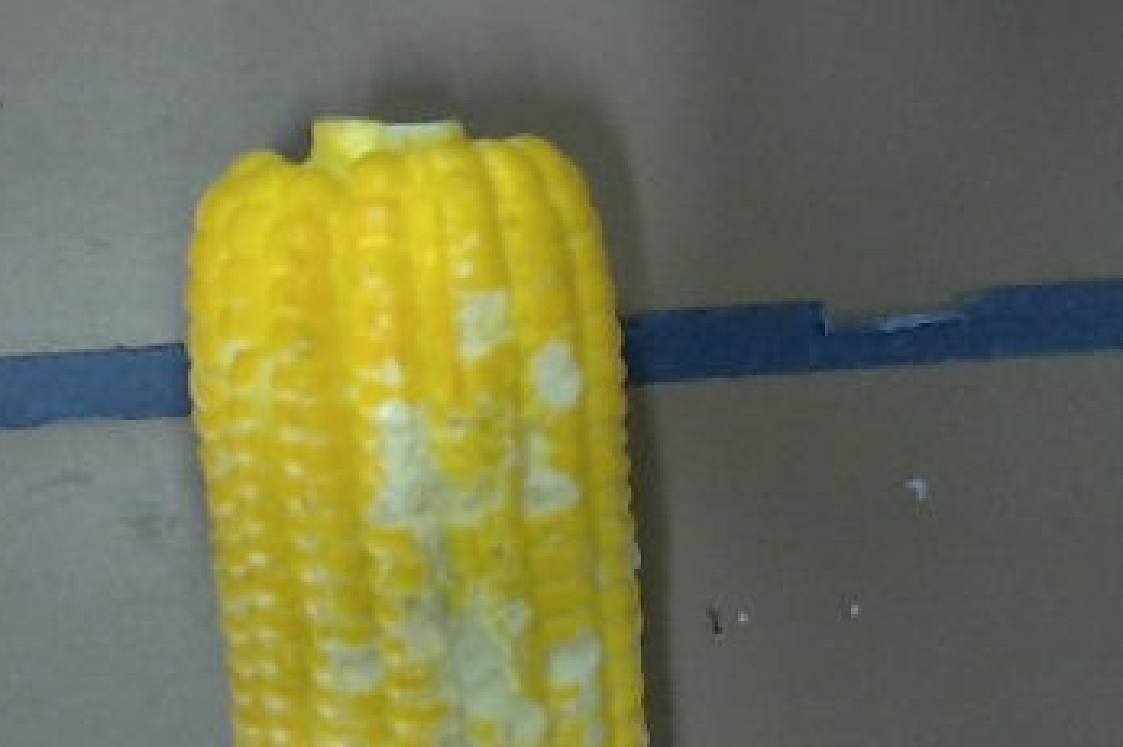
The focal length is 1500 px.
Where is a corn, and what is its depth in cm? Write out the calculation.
Pixel: (402, 308)
Edges: (222, 599), (635, 564)
Size in pixels = √((635 - 222)² + (599 - 564)²) = 414 px
True size ≈ 4.8 cm
Depth = focal length × true size / size in pixels = 1500 × 4.8 / 414 = 17.4 cm
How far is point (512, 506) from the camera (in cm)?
16.3
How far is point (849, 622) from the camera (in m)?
0.21
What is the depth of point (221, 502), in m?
0.17
